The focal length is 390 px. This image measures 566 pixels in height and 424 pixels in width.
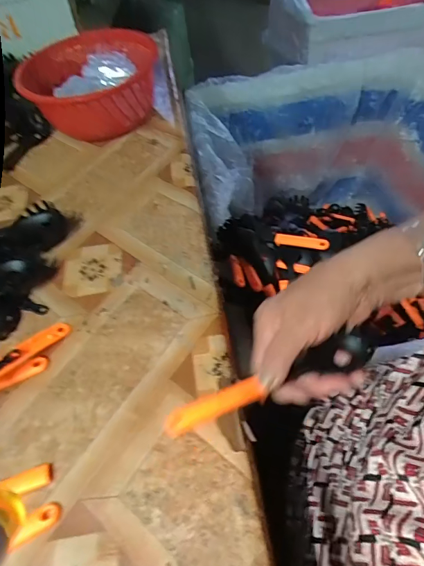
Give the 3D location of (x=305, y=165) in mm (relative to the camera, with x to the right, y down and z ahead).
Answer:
(295, -370, 1224)

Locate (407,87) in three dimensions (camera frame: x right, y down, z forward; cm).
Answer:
(53.1, -53.1, 105.5)

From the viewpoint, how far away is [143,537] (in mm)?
253

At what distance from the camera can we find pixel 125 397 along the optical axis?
0.31 metres

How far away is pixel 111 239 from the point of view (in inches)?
16.33

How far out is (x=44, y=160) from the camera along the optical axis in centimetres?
52.0

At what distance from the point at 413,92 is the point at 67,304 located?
109.5 cm

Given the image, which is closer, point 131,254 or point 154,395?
point 154,395

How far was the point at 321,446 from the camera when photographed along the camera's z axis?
0.36 metres

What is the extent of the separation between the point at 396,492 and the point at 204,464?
12.5 cm

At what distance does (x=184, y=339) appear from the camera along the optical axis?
33.6cm

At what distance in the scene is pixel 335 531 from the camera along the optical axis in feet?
0.96

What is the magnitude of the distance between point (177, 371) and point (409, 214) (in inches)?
43.44

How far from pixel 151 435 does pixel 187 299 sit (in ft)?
0.41

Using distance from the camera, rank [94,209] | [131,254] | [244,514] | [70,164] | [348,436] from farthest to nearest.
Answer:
[70,164]
[94,209]
[131,254]
[348,436]
[244,514]

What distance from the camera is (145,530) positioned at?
0.26m

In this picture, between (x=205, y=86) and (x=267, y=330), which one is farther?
(x=205, y=86)

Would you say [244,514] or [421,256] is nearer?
[244,514]

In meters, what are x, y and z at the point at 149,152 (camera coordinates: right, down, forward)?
(-0.080, -0.168, 0.501)

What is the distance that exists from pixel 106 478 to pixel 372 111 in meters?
1.19

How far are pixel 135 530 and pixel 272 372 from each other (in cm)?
14.1

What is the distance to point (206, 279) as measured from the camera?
37.3 centimetres

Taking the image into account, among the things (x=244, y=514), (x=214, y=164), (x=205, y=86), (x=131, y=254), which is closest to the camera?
(x=244, y=514)
